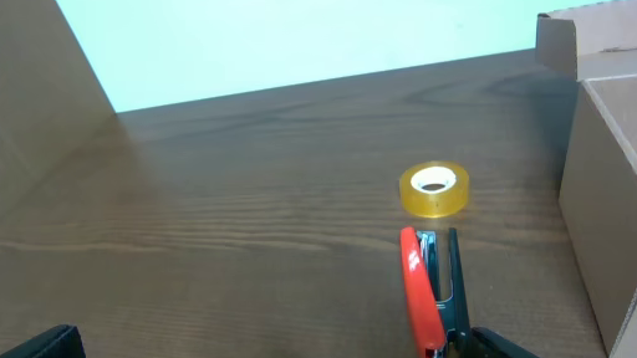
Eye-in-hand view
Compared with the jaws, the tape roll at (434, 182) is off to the right.
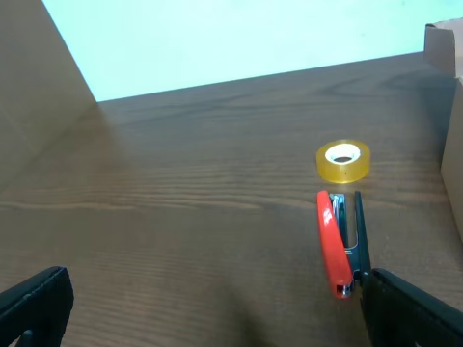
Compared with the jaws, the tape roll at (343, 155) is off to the right.
